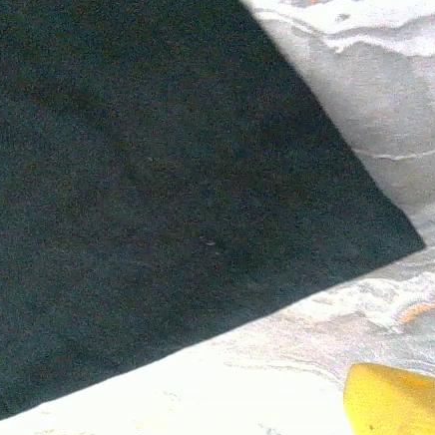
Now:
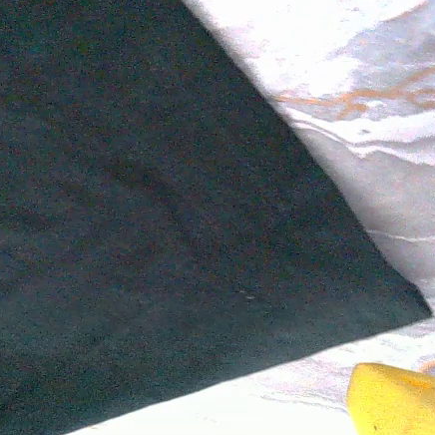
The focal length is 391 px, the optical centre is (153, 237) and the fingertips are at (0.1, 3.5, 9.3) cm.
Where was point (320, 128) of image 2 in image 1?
[289, 17]
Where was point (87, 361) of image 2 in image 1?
[31, 334]
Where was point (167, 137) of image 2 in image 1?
[99, 43]
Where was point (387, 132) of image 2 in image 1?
[370, 15]
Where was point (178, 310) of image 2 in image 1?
[128, 267]
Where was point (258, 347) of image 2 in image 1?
[222, 304]
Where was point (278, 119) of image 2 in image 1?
[238, 8]
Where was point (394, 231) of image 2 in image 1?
[378, 148]
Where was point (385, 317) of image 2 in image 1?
[368, 256]
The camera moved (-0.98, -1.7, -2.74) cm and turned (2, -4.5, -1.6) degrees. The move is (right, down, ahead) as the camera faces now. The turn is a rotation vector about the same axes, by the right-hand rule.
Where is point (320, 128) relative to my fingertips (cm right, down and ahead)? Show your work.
In image 1: (289, 17)
Lens distortion: small
Corrected for the turn = (289, 17) rotated by (-2, 4.5, 1.6) degrees = (328, 32)
Disparity in y = 32 - 128 = -96 px
Pixels from centre = 32 - 237 = -205 px
Depth = (focal length × move down - pixels from centre × move ahead) / disparity = (391 × (-1.7) - (-205) × (-2.74)) / (-96) = (-664.7 - 561.7) / (-96) = -1226.4 / (-96) = 12.8 cm
Right of the camera = (x - centre x) × depth / focal length = (320 - 153) × 12.8 / 391 = 5.5 cm
Down from the camera = (y - centre y) × depth / focal length = (128 - 237) × 12.8 / 391 = -3.6 cm
Offset = (right, down, depth) - fingertips = (5.5, -3.6, 12.8) - (0.1, 3.5, 9.3) = (5.4, -7.1, 3.5) cm
Between the fingers? no
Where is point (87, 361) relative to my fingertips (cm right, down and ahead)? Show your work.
In image 1: (31, 334)
Lens distortion: small
Corrected for the turn = (31, 334) rotated by (-2, 4.5, 1.6) degrees = (60, 343)
Disparity in x = 60 - 87 = -27 px
Pixels from centre = 60 - 153 = -93 px
Depth = (focal length × move right - pixels from centre × move ahead) / disparity = (391 × (-0.98) - (-93) × (-2.74)) / (-27) = (-383.18 - 254.82) / (-27) = -638 / (-27) = 23.6 cm
Right of the camera = (x - centre x) × depth / focal length = (87 - 153) × 23.6 / 391 = -4.0 cm
Down from the camera = (y - centre y) × depth / focal length = (361 - 237) × 23.6 / 391 = 7.5 cm
Offset = (right, down, depth) - fingertips = (-4.0, 7.5, 23.6) - (0.1, 3.5, 9.3) = (-4.1, 4.0, 14.3) cm
Between the fingers? no
